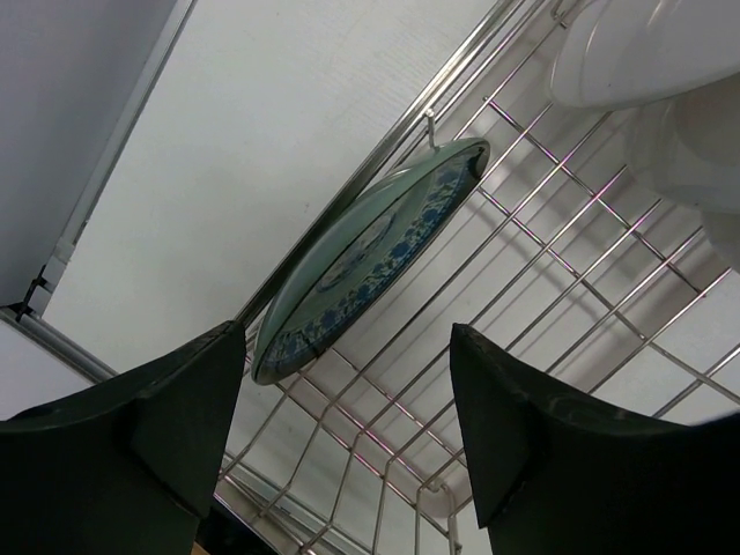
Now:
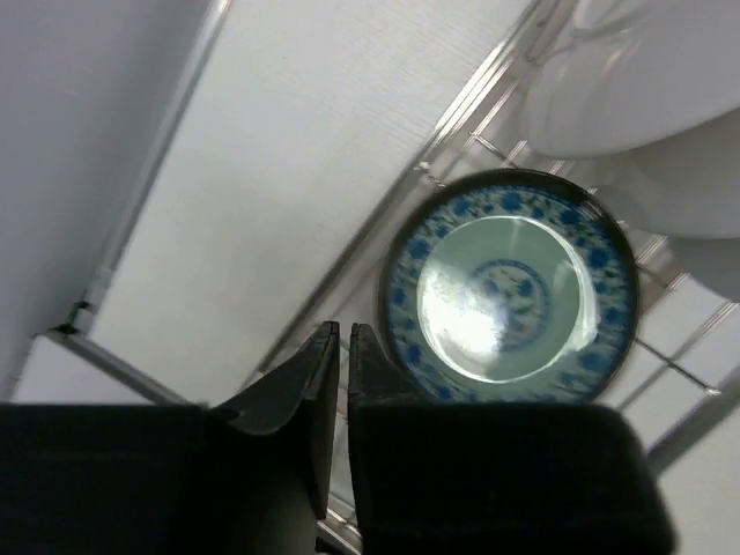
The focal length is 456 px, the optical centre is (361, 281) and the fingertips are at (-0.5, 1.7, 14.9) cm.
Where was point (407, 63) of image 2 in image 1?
[415, 26]
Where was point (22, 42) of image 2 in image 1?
out of view
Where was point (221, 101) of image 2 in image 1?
[204, 61]
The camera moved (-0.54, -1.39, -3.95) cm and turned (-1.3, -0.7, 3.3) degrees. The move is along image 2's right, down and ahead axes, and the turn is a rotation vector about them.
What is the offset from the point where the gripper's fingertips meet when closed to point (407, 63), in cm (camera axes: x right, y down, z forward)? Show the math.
In image 1: (415, 26)
Lens distortion: small
Corrected for the turn = (415, 26) rotated by (1.3, 0.7, -3.3) degrees = (406, 9)
Shift in y = 9 − 63 = -54 px
Pixels from centre = 9 − 281 = -272 px
Depth = (focal length × move down − pixels from centre × move ahead) / shift = (456 × (-1.39) − (-272) × (-3.95)) / (-54) = (-633.84 − 1074.4) / (-54) = -1708.24 / (-54) = 31.6 cm
Right of the camera ≈ 3.2 cm
Down from the camera ≈ -15.3 cm
Offset = (right, down, depth) − fingertips = (3.2, -15.3, 31.6) − (-0.5, 1.7, 14.9) = (3.7, -17.0, 16.7) cm
If I closed now, would that point be between the fingertips? no
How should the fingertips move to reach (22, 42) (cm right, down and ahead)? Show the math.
In image 1: out of view, so can't triangulate
Estimated depth ≈ 25.3 cm
Right of the camera ≈ -19.1 cm
Down from the camera ≈ -13.5 cm
Offset = (right, down, depth) − fingertips = (-19.1, -13.5, 25.3) − (-0.5, 1.7, 14.9) = (-18.6, -15.2, 10.4) cm
If I closed now, would that point be between the fingertips? no
